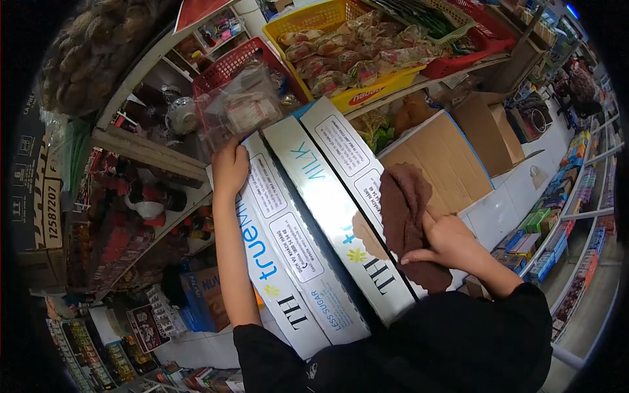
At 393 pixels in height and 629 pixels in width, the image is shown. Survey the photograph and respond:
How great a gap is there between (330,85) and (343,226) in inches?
9.94

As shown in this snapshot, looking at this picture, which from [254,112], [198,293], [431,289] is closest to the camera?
[431,289]

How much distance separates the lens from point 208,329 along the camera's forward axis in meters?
0.629

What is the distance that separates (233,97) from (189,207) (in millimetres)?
334

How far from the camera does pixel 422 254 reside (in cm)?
26.5

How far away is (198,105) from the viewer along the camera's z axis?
1.369ft

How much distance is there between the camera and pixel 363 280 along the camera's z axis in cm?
28.2

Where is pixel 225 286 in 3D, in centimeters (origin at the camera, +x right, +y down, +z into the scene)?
(-15.3, 14.2, 27.5)

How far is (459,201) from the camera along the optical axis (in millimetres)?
508

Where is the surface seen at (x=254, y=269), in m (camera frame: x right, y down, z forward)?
(-0.109, 0.117, 0.303)

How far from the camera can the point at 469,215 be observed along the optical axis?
1.174 m

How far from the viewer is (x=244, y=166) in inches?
12.07

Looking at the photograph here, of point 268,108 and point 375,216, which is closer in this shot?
point 375,216

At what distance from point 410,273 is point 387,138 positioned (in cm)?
52.9

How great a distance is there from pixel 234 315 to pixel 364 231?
9.98 inches

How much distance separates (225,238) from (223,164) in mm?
116

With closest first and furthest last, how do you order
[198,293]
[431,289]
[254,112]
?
[431,289]
[254,112]
[198,293]

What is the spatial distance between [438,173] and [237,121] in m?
0.560

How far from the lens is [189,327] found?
79.6 cm

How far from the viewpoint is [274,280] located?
297 mm

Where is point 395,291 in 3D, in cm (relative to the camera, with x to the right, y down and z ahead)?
(11.3, 14.5, 27.3)

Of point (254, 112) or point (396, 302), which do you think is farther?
point (254, 112)

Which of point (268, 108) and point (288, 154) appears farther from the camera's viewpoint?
point (268, 108)
